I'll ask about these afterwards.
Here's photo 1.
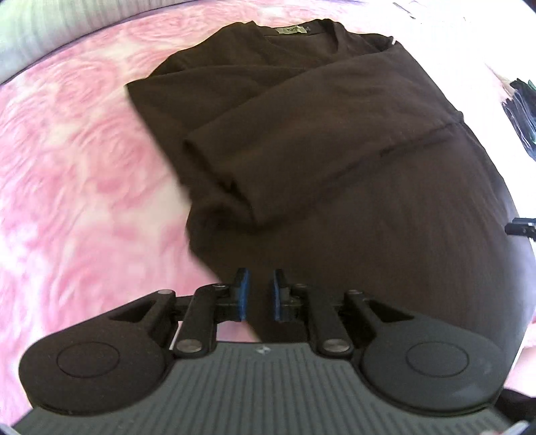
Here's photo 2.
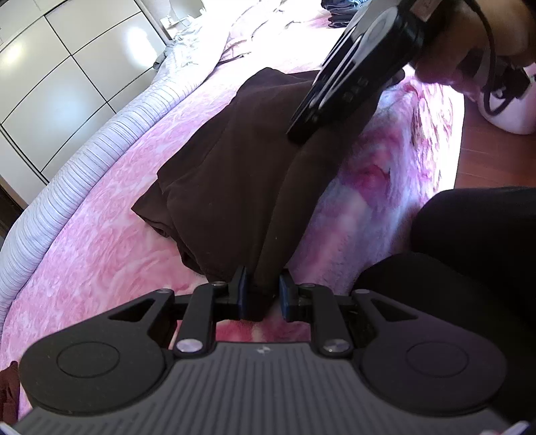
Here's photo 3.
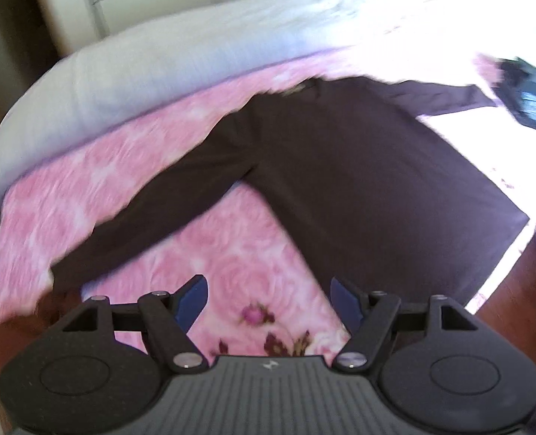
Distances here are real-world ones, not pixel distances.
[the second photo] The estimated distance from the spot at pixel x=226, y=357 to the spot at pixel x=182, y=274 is 18.7 centimetres.
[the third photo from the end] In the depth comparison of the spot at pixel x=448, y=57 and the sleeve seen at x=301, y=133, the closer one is the sleeve seen at x=301, y=133.
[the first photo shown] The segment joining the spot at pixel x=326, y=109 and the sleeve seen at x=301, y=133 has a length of 4.7 centimetres.
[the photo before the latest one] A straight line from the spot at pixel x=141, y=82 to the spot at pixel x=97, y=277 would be 225.5 centimetres long.
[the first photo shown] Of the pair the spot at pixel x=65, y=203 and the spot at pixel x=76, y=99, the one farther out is the spot at pixel x=76, y=99.
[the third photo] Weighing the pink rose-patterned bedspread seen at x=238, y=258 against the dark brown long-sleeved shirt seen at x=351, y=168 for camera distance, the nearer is the pink rose-patterned bedspread.
